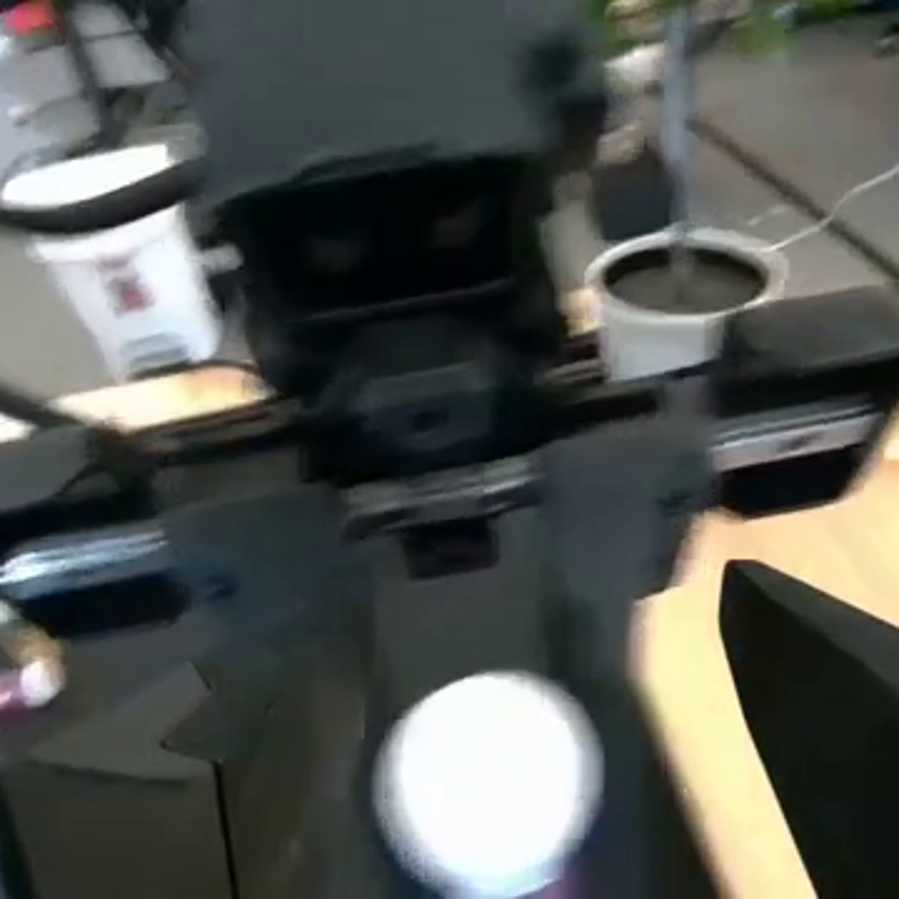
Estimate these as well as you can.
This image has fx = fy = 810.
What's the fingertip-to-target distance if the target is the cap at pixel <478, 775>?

Around 2.6 centimeters

